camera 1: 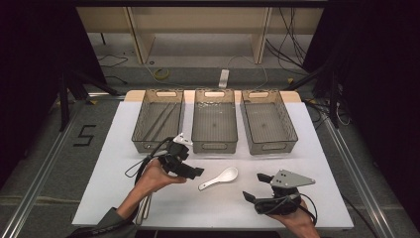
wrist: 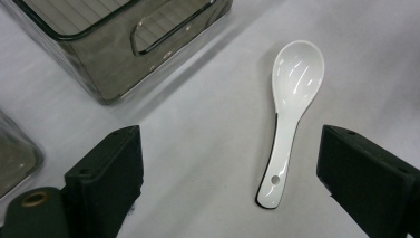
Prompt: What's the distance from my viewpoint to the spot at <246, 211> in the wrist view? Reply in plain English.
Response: The spot at <246, 211> in the wrist view lies at roughly 167 mm from the camera.

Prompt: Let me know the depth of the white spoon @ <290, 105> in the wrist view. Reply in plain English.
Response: The camera sees the white spoon @ <290, 105> in the wrist view at a depth of 198 mm.

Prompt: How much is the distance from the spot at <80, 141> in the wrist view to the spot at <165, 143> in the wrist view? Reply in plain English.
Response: The straight-line distance between the spot at <80, 141> in the wrist view and the spot at <165, 143> in the wrist view is 58 mm.

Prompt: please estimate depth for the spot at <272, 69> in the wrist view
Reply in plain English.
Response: From the lens, the spot at <272, 69> in the wrist view is about 213 mm away.

